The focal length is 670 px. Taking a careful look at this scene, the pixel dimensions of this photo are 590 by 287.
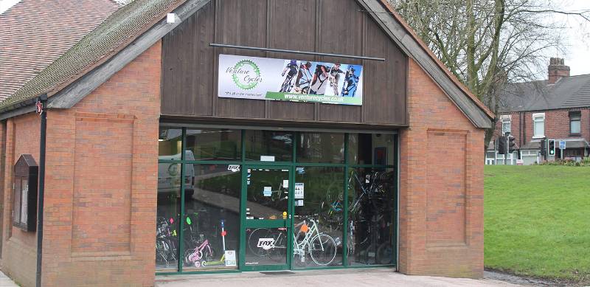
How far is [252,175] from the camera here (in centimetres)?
1302

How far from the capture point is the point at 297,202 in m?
13.4

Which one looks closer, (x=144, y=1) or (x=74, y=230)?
(x=74, y=230)

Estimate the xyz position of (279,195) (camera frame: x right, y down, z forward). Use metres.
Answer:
(-0.30, 1.02, 13.27)

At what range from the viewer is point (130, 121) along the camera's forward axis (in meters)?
11.4

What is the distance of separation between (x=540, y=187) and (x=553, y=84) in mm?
27188

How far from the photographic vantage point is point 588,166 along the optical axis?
33.0 m

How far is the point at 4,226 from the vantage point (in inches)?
531

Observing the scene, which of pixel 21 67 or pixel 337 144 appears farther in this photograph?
pixel 21 67

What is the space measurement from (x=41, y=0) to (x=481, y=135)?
13669mm

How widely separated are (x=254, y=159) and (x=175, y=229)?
200cm

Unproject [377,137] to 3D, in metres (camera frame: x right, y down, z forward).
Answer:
(1.73, -0.12, 14.05)

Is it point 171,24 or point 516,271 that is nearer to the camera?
point 171,24

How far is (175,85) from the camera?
11.7m

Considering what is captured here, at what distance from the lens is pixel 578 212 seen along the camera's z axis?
21.1 metres

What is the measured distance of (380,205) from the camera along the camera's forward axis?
14.2 m

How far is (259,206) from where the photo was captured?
1304 centimetres

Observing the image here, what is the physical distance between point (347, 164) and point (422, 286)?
9.67 ft

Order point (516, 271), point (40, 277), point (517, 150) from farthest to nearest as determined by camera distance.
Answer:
point (517, 150), point (516, 271), point (40, 277)

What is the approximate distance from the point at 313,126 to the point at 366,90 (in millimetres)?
1258

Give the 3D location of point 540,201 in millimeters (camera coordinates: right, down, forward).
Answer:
(8514, 2017, 23344)

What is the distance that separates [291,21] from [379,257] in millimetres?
5200

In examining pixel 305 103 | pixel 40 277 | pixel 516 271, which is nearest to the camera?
pixel 40 277
